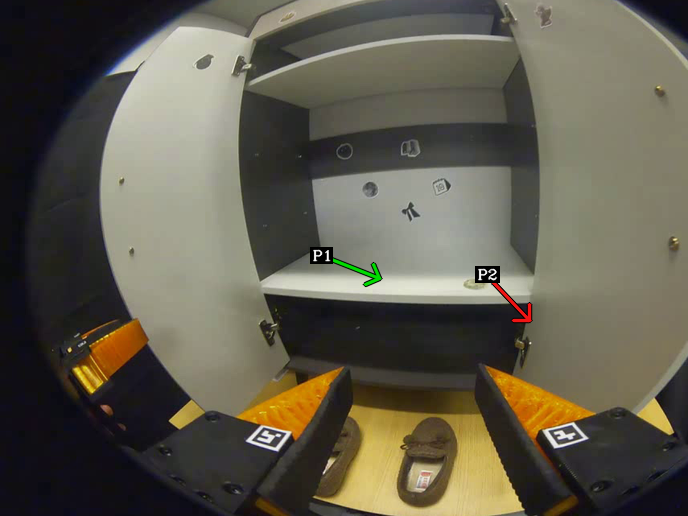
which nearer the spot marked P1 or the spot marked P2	the spot marked P2
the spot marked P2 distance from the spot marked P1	10.4 inches
